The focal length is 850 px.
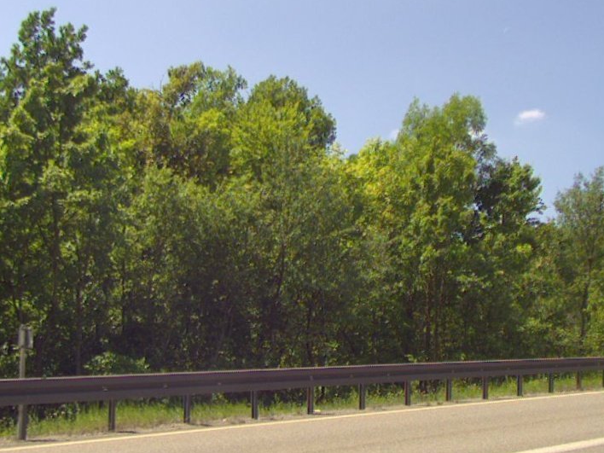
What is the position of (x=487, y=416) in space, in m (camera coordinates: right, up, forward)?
(2.85, -2.84, 13.28)

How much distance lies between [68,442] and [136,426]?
197 cm

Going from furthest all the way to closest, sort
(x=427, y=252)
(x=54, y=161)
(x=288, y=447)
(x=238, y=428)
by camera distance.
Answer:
(x=427, y=252) → (x=54, y=161) → (x=238, y=428) → (x=288, y=447)

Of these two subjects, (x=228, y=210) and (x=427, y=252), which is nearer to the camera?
(x=228, y=210)

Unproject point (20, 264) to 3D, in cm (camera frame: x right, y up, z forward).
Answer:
(-745, -93, 2180)

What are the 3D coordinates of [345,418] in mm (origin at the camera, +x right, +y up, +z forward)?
(646, -2767, 12650)

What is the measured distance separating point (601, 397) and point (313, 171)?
9558 mm

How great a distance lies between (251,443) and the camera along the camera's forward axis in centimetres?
989

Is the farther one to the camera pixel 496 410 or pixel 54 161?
pixel 54 161

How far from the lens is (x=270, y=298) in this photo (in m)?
23.8

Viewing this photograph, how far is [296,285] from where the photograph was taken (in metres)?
23.7

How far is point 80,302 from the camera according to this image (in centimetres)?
2094

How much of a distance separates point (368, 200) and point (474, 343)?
5996 mm

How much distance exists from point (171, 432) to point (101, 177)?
957 cm

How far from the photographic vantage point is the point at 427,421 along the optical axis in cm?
1258

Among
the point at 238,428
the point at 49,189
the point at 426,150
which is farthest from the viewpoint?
the point at 426,150

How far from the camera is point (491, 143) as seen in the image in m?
34.4

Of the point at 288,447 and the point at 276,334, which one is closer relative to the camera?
the point at 288,447

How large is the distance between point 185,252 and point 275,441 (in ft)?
44.9

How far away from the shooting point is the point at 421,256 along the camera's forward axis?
30.0m

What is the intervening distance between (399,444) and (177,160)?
17.8 m

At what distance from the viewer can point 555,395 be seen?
57.7 ft

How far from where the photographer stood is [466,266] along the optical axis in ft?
93.3
